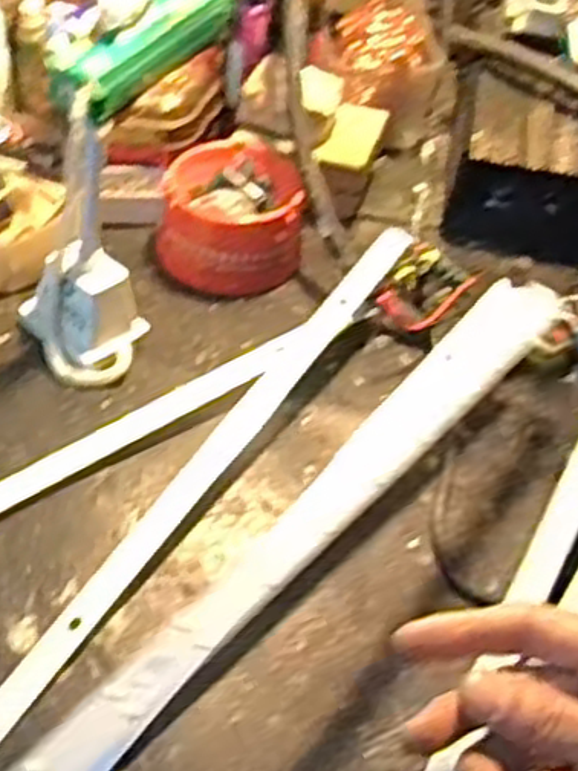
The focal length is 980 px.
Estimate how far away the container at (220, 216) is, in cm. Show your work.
Endpoints: (236, 133), (235, 299)
Actual span ≈ 9.8 cm
Span in the image = sqrt((236 - 235)^2 + (299 - 133)^2) = 166 px
Depth = focal length * actual span / span in the image = 980 * 9.8 / 166 = 57.9 cm
